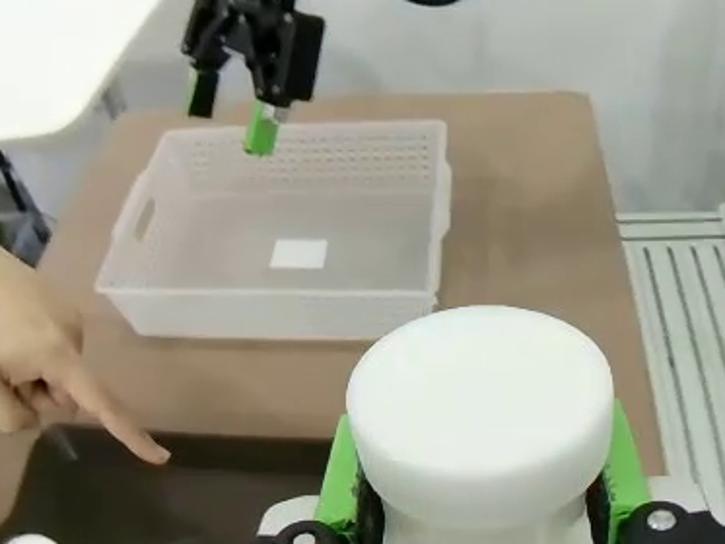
**Say the depth of the spot at x=107, y=239.
[A] 14.7 inches
[B] 7.6 inches
[C] 3.9 inches
[D] 28.5 inches**
D

**what is distance of the spot at x=554, y=43 to the camera
[A] 57.6 inches
[B] 104.5 inches**
A

**Tell me the distance from the camera to the spot at x=718, y=129.
[A] 60.2 inches
[B] 131.6 inches**
A

**Give the depth of the spot at x=364, y=228 relative to the camera.
[A] 26.8 inches
[B] 13.1 inches**
A

